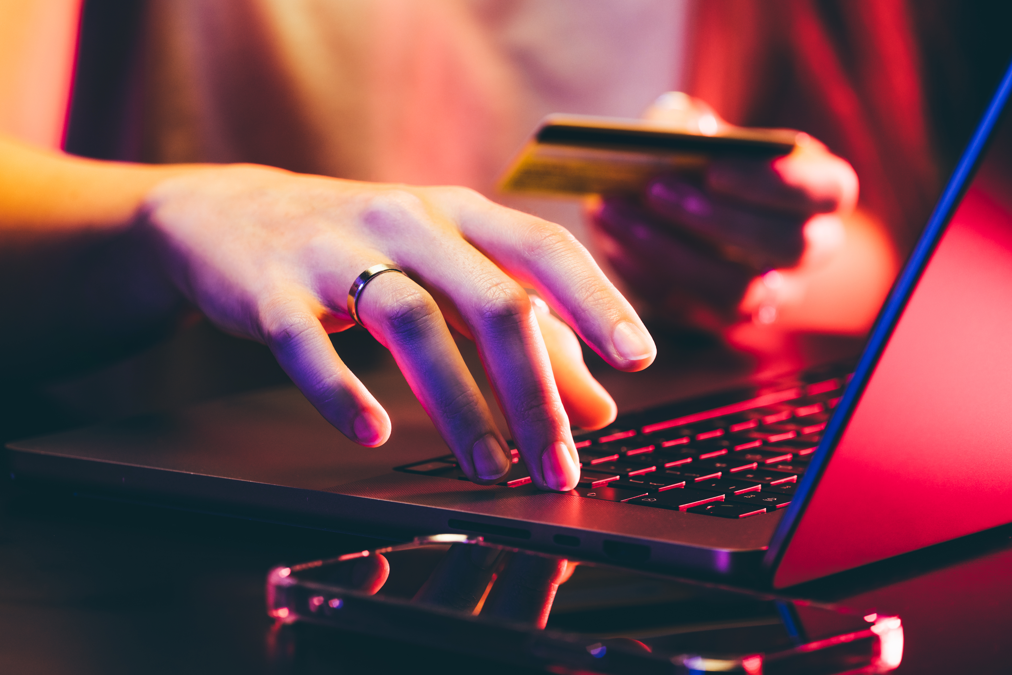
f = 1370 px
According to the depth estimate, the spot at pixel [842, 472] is 246 mm from the camera.
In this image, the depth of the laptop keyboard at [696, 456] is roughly 331 mm.
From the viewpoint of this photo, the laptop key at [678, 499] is 291 mm away.
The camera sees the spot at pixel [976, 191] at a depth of 245 mm.
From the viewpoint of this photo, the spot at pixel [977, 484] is 275 mm away.
